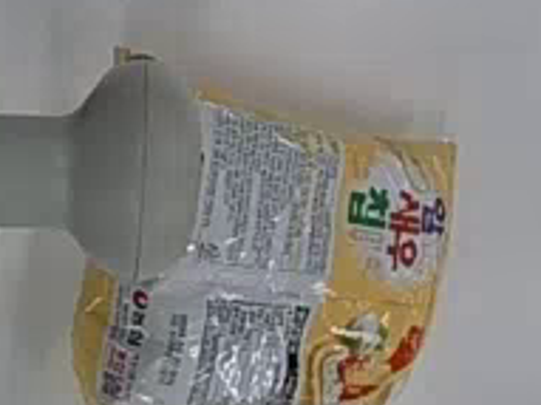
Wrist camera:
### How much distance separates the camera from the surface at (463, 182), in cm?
47.6 centimetres

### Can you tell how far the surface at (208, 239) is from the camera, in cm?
29.5 centimetres

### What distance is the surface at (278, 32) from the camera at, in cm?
37.1 centimetres

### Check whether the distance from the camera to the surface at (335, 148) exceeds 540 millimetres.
no

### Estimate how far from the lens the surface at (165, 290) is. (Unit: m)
0.292 metres

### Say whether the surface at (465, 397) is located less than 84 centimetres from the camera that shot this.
yes

